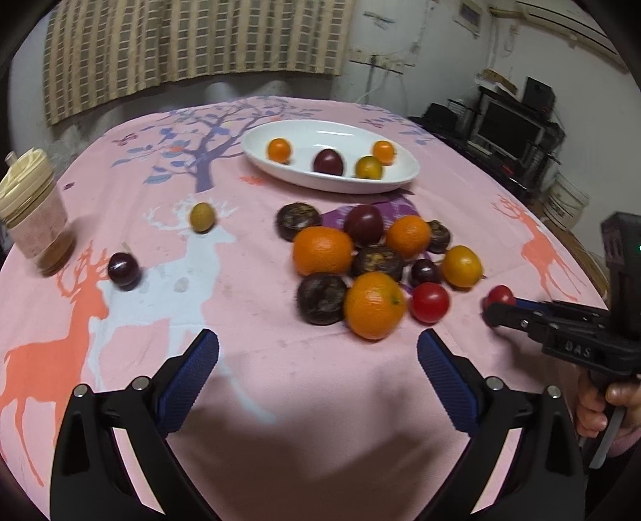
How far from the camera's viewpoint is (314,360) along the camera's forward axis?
0.473 ft

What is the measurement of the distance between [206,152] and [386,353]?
14.45 inches

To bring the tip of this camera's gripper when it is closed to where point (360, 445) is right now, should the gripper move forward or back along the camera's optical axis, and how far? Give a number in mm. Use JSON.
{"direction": "back", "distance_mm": 22}

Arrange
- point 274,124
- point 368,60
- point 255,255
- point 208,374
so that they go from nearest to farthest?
point 208,374 < point 255,255 < point 274,124 < point 368,60

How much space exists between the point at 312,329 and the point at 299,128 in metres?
0.370

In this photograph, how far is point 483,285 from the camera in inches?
8.12

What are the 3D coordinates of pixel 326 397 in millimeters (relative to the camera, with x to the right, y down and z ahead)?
(6, 78, 128)

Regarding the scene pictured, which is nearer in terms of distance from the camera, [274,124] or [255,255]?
[255,255]

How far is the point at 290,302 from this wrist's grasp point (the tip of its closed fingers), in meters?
0.047

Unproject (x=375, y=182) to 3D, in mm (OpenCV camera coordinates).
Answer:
(61, -85, 244)

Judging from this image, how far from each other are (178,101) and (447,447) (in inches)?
50.32

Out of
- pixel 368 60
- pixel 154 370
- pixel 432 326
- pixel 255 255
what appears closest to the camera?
pixel 154 370

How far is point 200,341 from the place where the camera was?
93 millimetres

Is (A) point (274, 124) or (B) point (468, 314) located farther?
(A) point (274, 124)

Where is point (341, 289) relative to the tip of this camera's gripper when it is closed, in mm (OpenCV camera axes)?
(16, -18, 30)

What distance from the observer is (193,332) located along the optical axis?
0.473ft

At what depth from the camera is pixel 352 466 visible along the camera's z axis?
99mm

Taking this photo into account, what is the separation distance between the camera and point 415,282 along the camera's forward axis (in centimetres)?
18.8

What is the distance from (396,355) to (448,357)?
74mm

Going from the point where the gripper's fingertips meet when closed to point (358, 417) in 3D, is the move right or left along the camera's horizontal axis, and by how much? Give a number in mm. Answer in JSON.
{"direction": "right", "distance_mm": 24}

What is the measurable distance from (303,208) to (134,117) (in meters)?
1.136

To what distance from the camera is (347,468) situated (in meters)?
0.099

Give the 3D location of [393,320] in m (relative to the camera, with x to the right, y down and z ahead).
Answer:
(0.047, 0.034, 0.143)

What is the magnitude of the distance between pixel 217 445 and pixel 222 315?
8.7 centimetres

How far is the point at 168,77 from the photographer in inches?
24.15

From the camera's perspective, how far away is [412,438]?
11.2cm

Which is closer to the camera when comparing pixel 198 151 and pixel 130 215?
pixel 130 215
